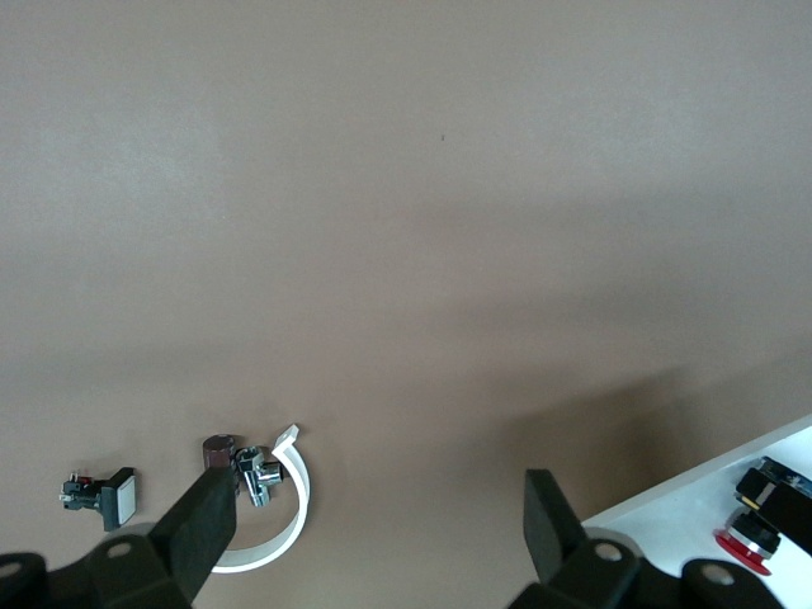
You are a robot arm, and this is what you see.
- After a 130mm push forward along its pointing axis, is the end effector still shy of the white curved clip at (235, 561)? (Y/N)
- Y
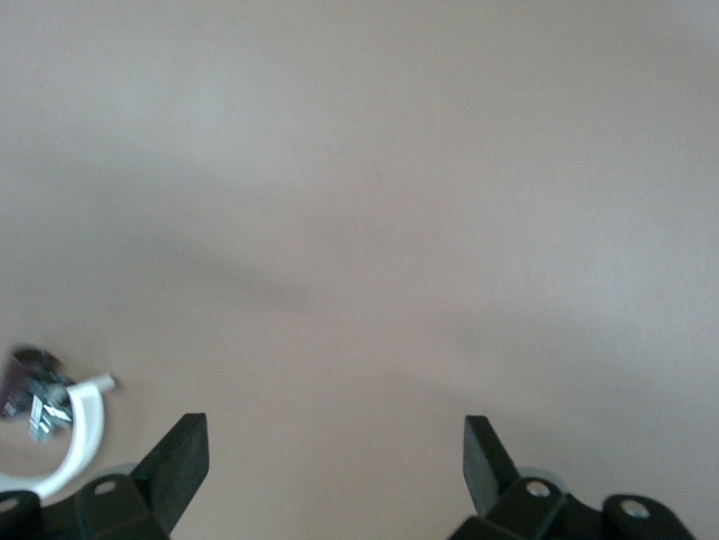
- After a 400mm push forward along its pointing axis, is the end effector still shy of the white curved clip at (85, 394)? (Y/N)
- N
